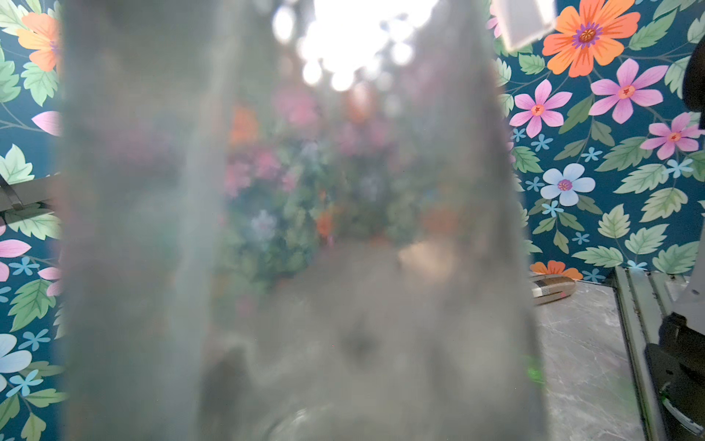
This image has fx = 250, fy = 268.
- Estimate depth: the point at (567, 371).
a) 0.376 m
b) 0.169 m
c) 0.113 m
d) 0.252 m
- a
- Could you tell me how far apart the point at (595, 381) and the point at (567, 371) really are?
a) 0.031 m
b) 0.131 m
c) 0.064 m
d) 0.269 m
- a
- Need to know the nearer one: the point at (546, 377) or the point at (576, 139).
a) the point at (576, 139)
b) the point at (546, 377)
- b
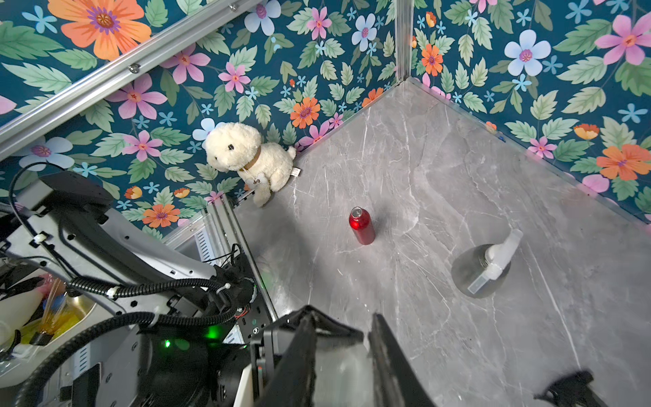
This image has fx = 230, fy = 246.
- Estimate depth: the point at (467, 329).
a) 0.222 m
b) 0.864 m
c) 0.438 m
d) 0.113 m
- c
- Could you tell me how far apart the point at (529, 367) and the point at (561, 292) really are?
a) 0.214 m
b) 0.145 m
- b
- Need to know the nearer one: the point at (220, 207) or the point at (561, 292).
a) the point at (220, 207)
b) the point at (561, 292)
- b
